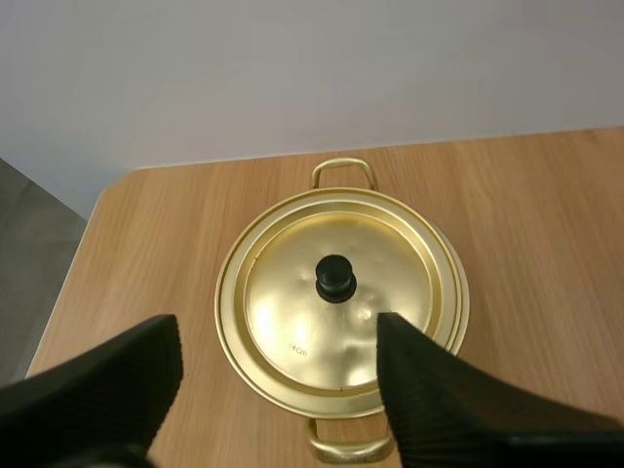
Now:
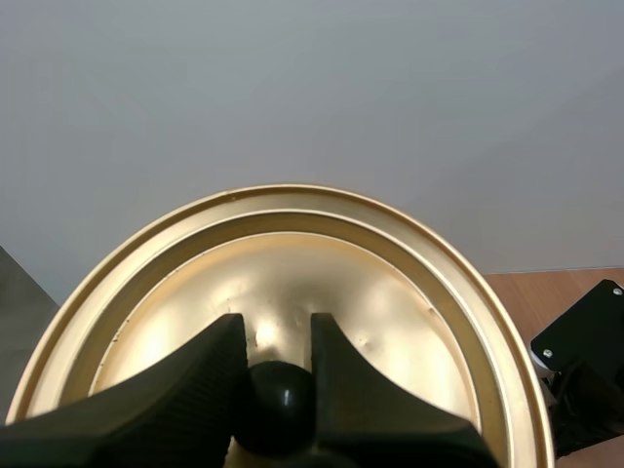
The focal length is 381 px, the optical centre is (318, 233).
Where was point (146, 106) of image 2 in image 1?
out of view
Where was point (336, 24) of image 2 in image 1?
out of view
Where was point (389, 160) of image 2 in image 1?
out of view
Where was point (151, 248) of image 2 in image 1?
moved
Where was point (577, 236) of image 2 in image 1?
out of view
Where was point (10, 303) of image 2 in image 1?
[42, 199]
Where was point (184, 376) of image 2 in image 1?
on the gripper
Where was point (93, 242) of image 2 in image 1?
[58, 107]
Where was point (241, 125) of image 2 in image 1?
out of view
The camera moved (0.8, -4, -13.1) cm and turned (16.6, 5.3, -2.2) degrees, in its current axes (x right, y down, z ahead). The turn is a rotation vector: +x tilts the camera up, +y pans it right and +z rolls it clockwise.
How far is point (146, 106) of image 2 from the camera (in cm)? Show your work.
Same point in image 1: out of view, so can't triangulate
Estimated depth ≈ 37.4 cm
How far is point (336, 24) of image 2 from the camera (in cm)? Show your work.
Same point in image 1: out of view, so can't triangulate
Estimated depth ≈ 32.2 cm
